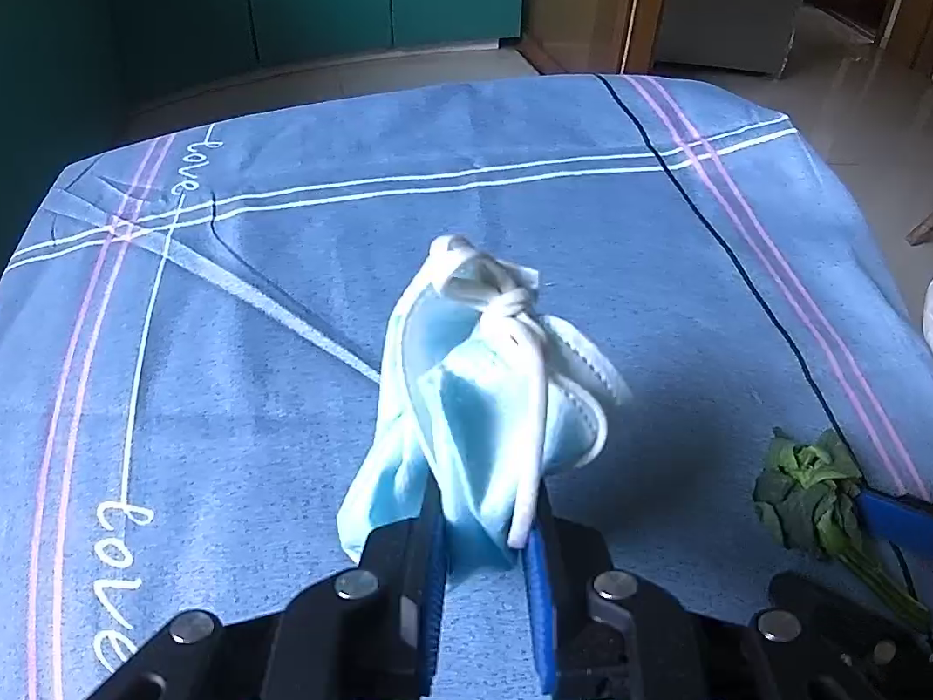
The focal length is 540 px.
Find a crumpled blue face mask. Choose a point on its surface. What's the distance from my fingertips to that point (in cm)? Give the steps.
Where the fingertips would meet: at (479, 490), depth ~ 13.1 cm
Crumpled blue face mask: at (486, 392), depth ~ 10.0 cm
Forward = object depth - fingertip depth = 10.0 - 13.1 = -3.1 cm
Right of the fingertips ~ 0.1 cm
Down from the fingertips ~ -2.7 cm
Total distance = sqrt(forward**2 + right**2 + down**2) = sqrt((-3.1)**2 + 0.1**2 + (-2.7)**2) = 4.1 cm
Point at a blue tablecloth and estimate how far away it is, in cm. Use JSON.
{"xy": [225, 349], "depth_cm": 20.5}
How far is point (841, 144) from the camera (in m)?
1.42
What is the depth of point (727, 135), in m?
0.30
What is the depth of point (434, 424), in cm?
9.9
